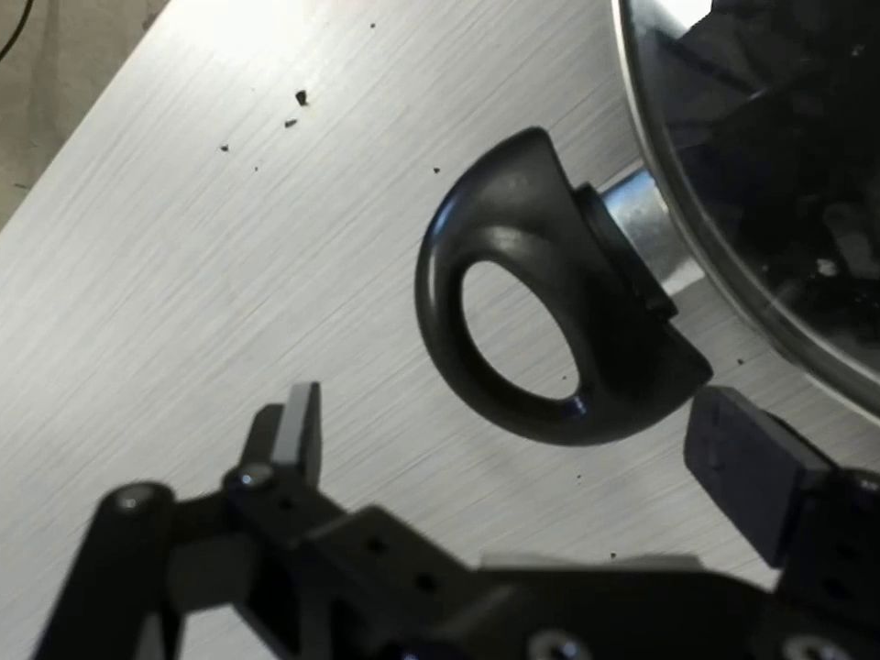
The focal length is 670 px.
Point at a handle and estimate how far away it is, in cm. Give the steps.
Position in the image: (515, 221)
Edges: (453, 188), (624, 436)
Span in the image = sqrt((624 - 453)^2 + (436 - 188)^2) = 301 px
Real span: about 7.7 cm
Distance = focal length * real span / span in the image = 670 * 7.7 / 301 = 17.1 cm
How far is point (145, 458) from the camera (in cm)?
37.0
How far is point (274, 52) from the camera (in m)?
0.269
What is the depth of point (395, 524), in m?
0.096
